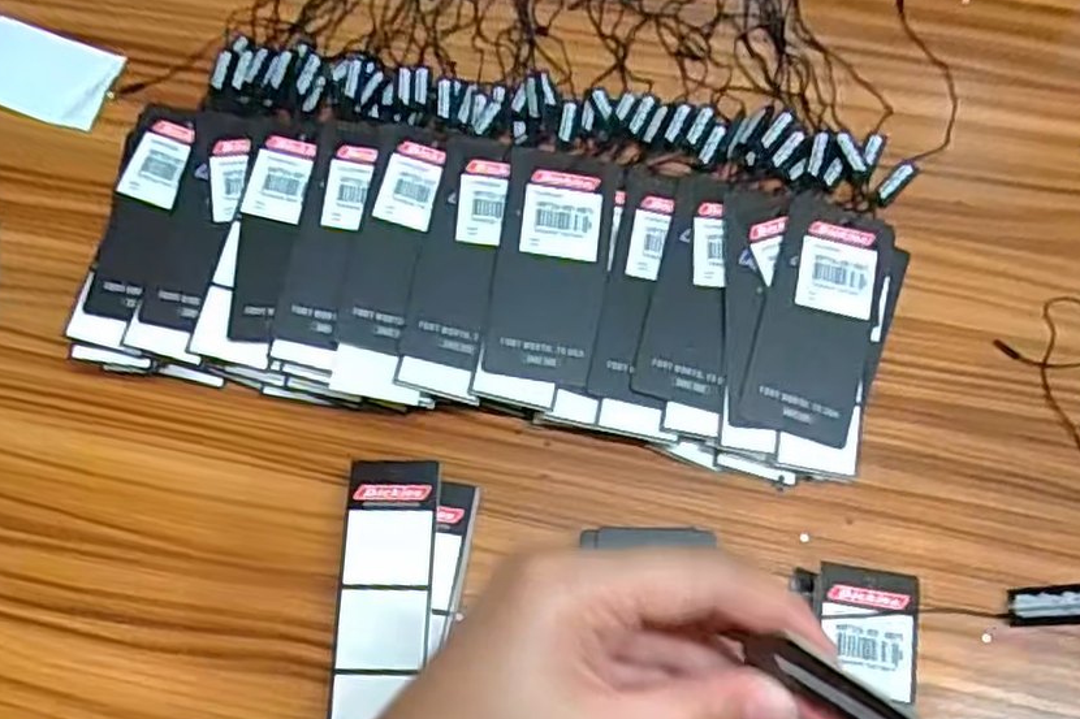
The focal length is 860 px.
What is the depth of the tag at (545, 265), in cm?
38.1
